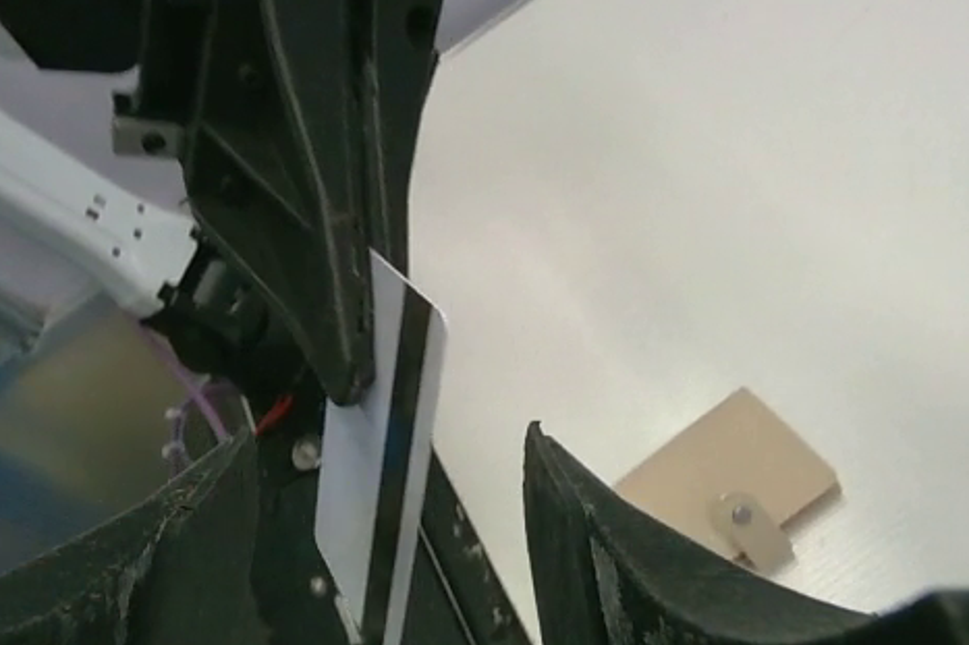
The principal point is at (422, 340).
Query: How many mm is the striped card from the camera along each axis? The axes are x right, y down, z forward; give signed x, y, z.
Result: (-8, 27, 169)
